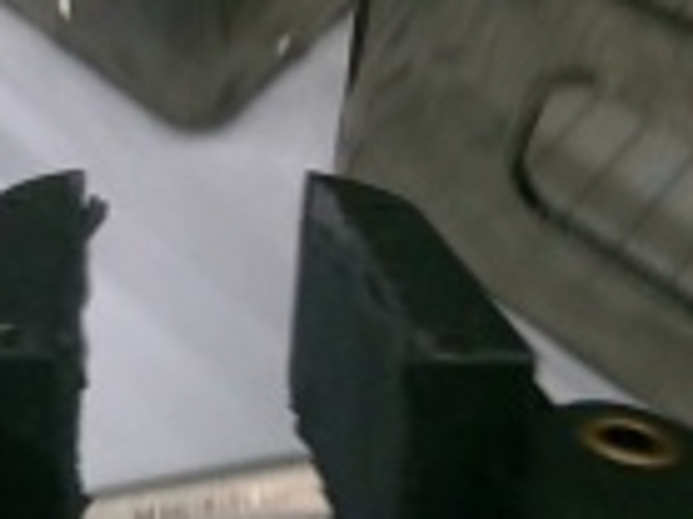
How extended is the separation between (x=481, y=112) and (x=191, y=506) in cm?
7.5

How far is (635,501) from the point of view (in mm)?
71

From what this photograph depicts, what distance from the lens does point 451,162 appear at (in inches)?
7.09

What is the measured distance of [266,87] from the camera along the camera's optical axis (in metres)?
0.22

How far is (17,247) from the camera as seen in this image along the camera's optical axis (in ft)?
0.28

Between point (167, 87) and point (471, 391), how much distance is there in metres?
0.14

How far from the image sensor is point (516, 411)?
0.08 meters

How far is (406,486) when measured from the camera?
0.08 m

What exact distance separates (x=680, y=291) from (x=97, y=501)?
9.2 cm

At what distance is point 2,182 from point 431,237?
130mm

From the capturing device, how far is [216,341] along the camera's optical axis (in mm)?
190

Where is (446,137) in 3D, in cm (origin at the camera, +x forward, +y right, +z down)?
(17.6, 1.5, -1.9)

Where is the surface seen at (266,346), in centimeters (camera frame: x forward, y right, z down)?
(19.1, -1.4, 1.5)

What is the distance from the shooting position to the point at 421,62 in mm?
168

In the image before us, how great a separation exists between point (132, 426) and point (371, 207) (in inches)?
3.81

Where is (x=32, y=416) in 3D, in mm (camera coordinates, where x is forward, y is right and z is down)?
(71, -21, 11)

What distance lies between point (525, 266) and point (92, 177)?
8.0cm

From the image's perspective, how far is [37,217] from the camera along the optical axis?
0.09 m
